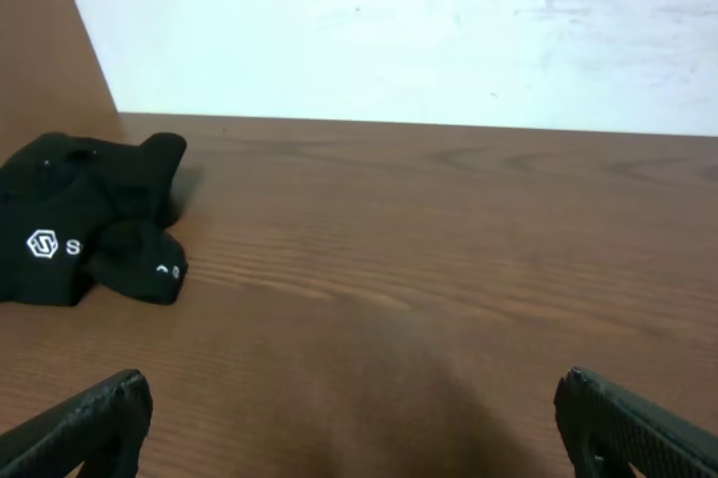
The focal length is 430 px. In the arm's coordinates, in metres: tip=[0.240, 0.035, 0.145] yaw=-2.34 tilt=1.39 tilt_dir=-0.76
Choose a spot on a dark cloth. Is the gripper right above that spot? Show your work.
Dark cloth: pixel (47, 226)
Going straight down, the gripper lands: below the image
Gap right in the image: about -0.251 m
Gap up in the image: about 0.223 m
Image right, in the arm's axes = (cos(yaw), sin(yaw)) = (cos(-2.34), sin(-2.34)) = (-0.696, -0.718)
Image up, in the arm's axes = (-sin(yaw), cos(yaw)) = (0.718, -0.696)
Move = gap right * image right + gap up * image up = -0.251 * (-0.696, -0.718) + 0.223 * (0.718, -0.696) = (0.335, 0.025) m
Target = tip + move = (0.240, 0.035) + (0.335, 0.025) = (0.575, 0.060) m
Length of the move = sqrt(0.335^2 + 0.025^2) = 0.336 m
Lined up (within 0.02 m)? 0.336 >= 0.02, so no
